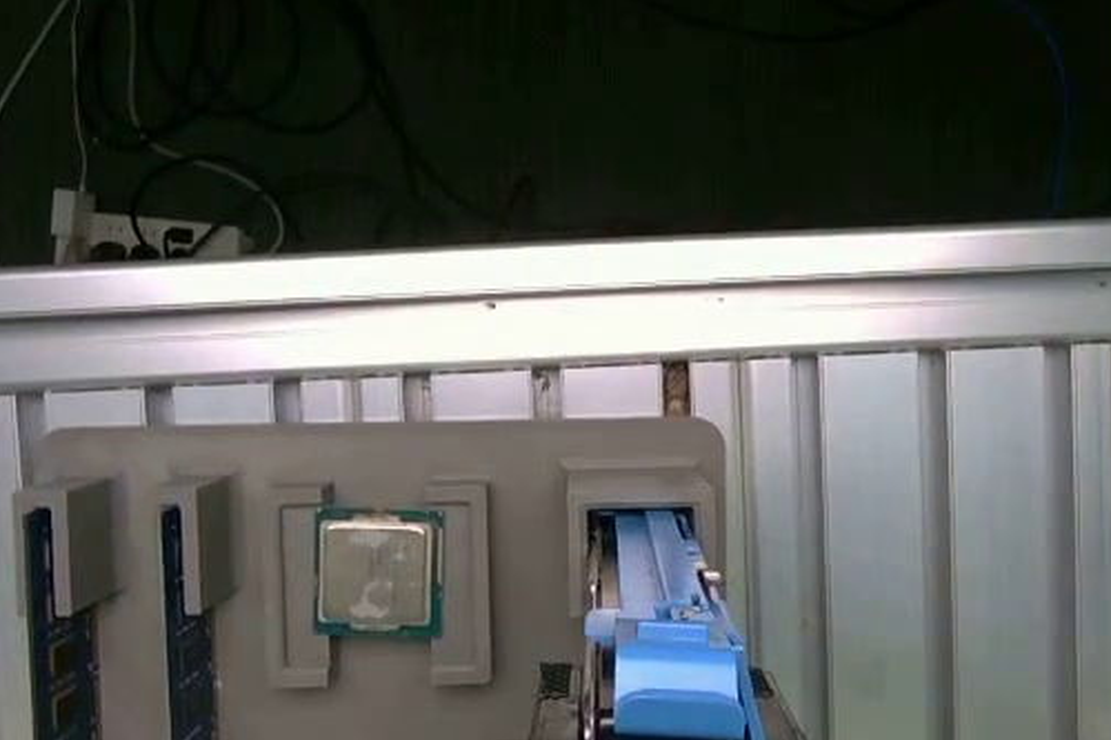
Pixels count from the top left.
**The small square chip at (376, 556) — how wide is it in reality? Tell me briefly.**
It measures about 3.5 cm.

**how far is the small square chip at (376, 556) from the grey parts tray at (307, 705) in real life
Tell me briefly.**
I'd say 5.5 cm.

